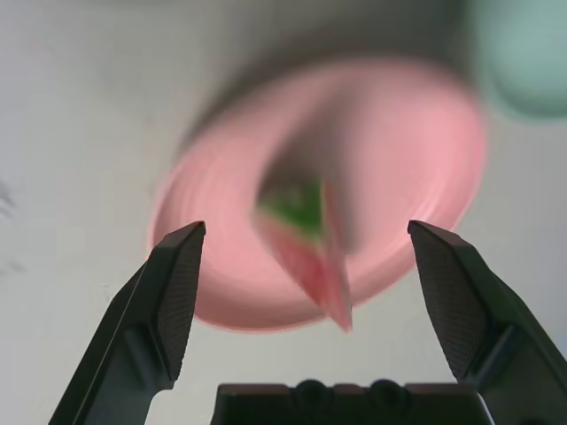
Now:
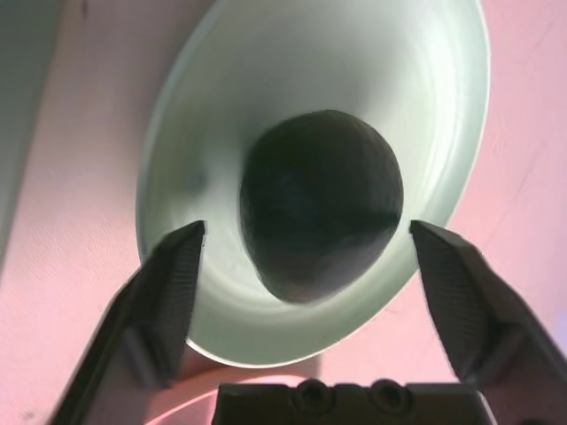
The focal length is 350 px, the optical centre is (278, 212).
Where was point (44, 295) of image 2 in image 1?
out of view
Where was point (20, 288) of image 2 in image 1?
out of view
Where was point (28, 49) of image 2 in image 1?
out of view
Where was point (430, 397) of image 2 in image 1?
on the gripper
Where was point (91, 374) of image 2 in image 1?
on the gripper
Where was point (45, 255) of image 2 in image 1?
out of view
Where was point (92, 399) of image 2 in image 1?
on the gripper
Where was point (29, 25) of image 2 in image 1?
out of view
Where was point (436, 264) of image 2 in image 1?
on the gripper
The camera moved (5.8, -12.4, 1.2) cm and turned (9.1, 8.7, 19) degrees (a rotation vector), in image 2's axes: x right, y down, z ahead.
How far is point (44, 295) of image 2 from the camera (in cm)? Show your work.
Match in image 1: out of view, so can't triangulate
Depth by eye ≈ 12.3 cm
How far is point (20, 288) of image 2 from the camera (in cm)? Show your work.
Match in image 1: out of view, so can't triangulate
Depth by eye ≈ 11.8 cm
